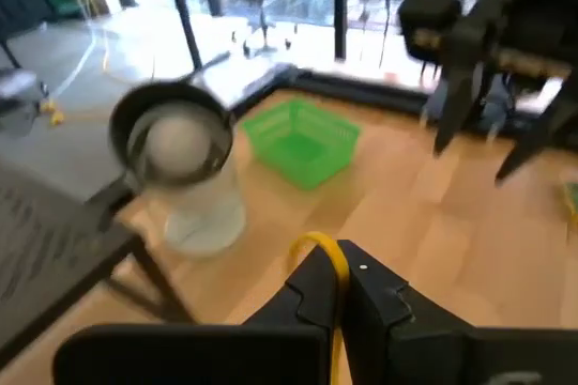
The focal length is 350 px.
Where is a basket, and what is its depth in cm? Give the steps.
Location: (303, 139)
Opposite edges: (256, 116), (345, 166)
Span in pixels = sqrt((345 - 256)**2 + (166 - 116)**2) = 102 px
Real span ~ 15.9 cm
Depth = focal length * real span / span in pixels = 350 * 15.9 / 102 = 54.6 cm
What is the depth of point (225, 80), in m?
2.764
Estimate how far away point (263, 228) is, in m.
0.441
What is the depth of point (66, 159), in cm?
213.5
